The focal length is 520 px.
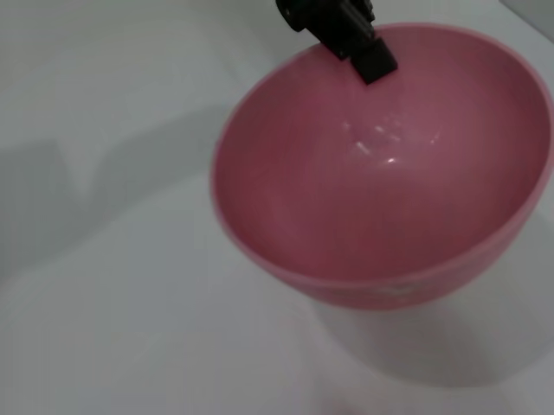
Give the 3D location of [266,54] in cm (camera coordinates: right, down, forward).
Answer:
(-1.5, -14.0, 47.9)

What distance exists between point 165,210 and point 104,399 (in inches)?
5.23

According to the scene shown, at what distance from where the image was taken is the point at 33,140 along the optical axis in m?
0.436

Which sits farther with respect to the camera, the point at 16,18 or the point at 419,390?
the point at 16,18

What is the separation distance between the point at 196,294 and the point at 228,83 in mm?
210

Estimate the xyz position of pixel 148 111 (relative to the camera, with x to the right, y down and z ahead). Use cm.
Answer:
(-11.4, -8.3, 44.7)

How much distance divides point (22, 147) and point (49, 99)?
2.29 inches

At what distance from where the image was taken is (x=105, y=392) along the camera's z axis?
1.003ft

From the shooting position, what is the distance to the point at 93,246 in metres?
0.366

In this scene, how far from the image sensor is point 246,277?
1.109 feet

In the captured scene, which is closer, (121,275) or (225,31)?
(121,275)

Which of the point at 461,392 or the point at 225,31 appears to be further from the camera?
the point at 225,31

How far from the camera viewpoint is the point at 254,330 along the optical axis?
1.038 ft

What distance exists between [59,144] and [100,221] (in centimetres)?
9.5

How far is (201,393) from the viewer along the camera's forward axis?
0.299m

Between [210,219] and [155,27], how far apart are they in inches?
9.97

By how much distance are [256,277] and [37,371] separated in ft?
0.464

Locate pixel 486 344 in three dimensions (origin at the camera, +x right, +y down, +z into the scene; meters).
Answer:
(0.114, 0.076, 0.297)

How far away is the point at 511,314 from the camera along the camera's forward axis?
1.004 ft

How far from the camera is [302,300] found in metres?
0.324

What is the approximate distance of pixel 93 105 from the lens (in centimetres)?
45.8
